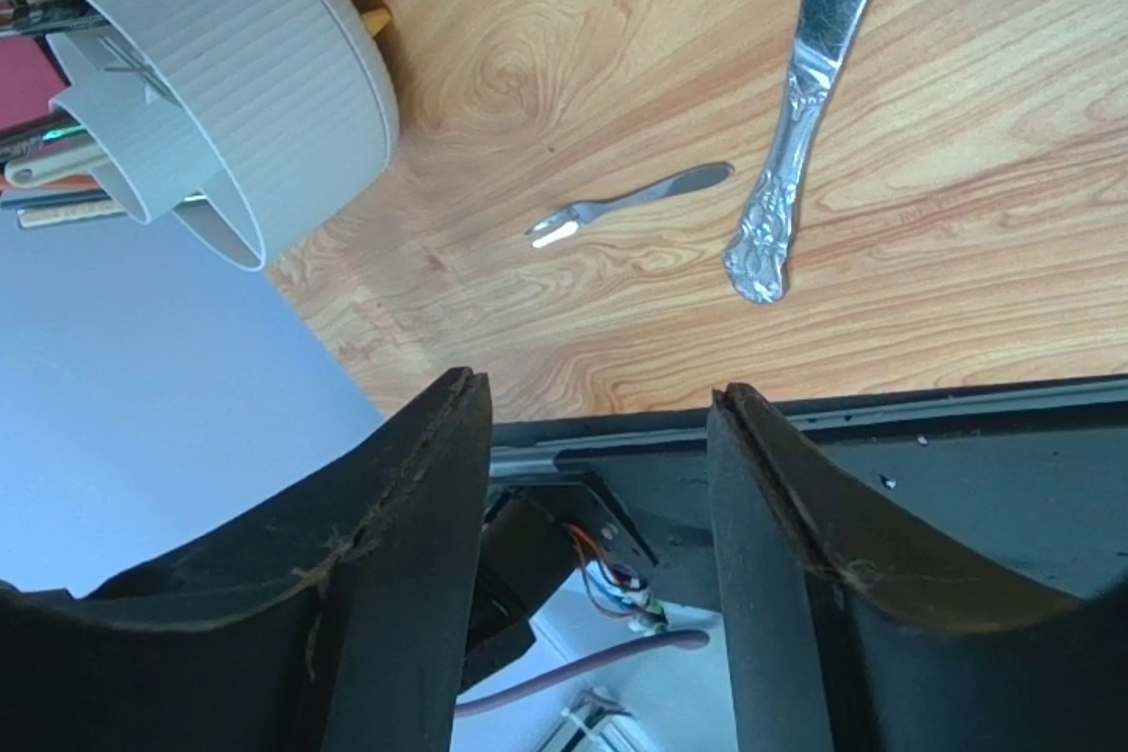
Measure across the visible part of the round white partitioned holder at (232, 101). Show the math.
Actual size ≈ 11.3 cm
Opposite edges: (102, 147), (351, 2)
Size in pixels = √((351 - 102)² + (147 - 2)²) = 288 px
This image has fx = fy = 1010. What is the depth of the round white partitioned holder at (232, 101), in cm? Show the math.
Distance = focal length · actual size / size in pixels = 1010 · 11.3 / 288 = 39.6 cm
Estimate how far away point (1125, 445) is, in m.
0.287
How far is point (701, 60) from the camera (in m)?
0.311
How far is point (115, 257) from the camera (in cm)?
83.7
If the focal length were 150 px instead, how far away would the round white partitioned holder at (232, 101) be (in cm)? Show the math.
Distance = focal length · actual size / size in pixels = 150 · 11.3 / 288 = 5.9 cm
